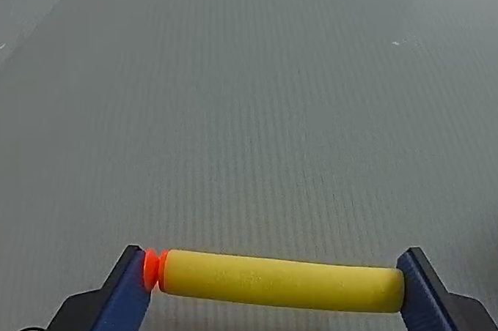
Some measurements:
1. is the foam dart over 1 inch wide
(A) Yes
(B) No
B
